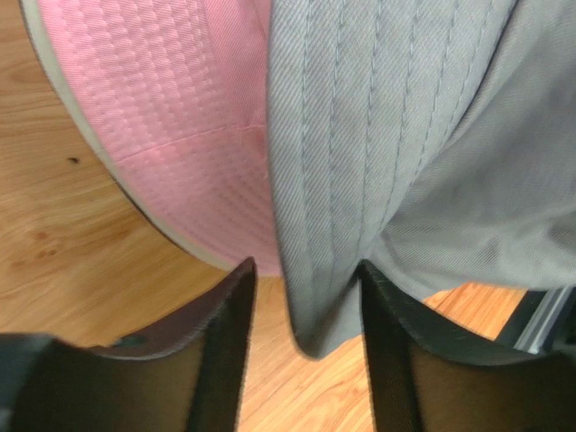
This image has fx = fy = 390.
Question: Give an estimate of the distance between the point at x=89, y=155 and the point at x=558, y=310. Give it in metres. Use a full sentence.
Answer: A string stretched from the point at x=89, y=155 to the point at x=558, y=310 would measure 0.491 m.

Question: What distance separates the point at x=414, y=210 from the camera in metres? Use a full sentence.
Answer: The estimated depth of the point at x=414, y=210 from the camera is 0.137 m.

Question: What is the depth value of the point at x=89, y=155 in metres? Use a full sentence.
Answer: Seen from the camera, the point at x=89, y=155 lies at a depth of 0.257 m.

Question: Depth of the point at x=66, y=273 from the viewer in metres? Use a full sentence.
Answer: The distance from the camera to the point at x=66, y=273 is 0.231 m.

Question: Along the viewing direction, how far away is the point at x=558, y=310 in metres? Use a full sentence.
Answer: The point at x=558, y=310 sits 0.425 m from the camera.

